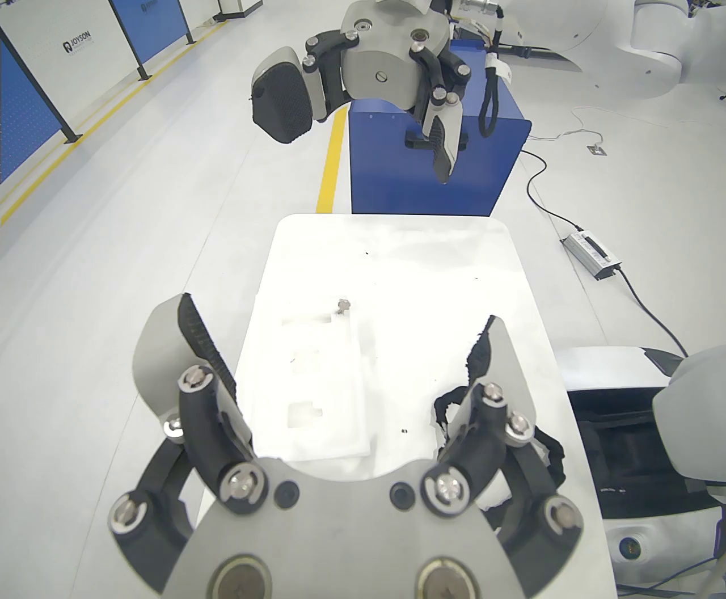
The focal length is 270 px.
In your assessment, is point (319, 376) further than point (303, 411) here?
Yes

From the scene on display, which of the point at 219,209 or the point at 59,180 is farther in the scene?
the point at 59,180

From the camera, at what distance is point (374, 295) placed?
1.928 feet

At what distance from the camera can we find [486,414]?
7.4 centimetres

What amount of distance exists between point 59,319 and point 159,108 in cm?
248.4

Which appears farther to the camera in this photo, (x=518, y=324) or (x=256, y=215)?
(x=256, y=215)

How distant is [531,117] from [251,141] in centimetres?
237.7

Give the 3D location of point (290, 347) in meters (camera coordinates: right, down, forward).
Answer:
(-0.103, 0.080, 0.496)

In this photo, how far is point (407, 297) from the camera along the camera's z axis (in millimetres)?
581

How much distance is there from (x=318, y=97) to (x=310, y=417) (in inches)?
15.97

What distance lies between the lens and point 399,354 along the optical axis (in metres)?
0.512

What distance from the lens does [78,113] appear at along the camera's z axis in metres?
2.459

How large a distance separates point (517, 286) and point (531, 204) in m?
1.409

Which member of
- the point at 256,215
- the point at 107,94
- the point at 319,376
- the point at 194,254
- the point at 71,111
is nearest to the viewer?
the point at 319,376

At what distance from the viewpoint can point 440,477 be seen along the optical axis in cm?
5.5

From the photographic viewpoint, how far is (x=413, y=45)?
16.1 cm

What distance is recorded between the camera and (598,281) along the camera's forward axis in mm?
1306

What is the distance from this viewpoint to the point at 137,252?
1516mm

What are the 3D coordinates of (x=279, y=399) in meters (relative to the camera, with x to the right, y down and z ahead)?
(-0.111, 0.155, 0.443)

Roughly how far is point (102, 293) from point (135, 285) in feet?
0.585

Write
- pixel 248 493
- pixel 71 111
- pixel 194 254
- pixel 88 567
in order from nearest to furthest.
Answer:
pixel 248 493, pixel 88 567, pixel 194 254, pixel 71 111

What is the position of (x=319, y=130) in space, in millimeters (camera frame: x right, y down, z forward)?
(-228, -1401, 2155)

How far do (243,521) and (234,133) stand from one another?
2.768 metres
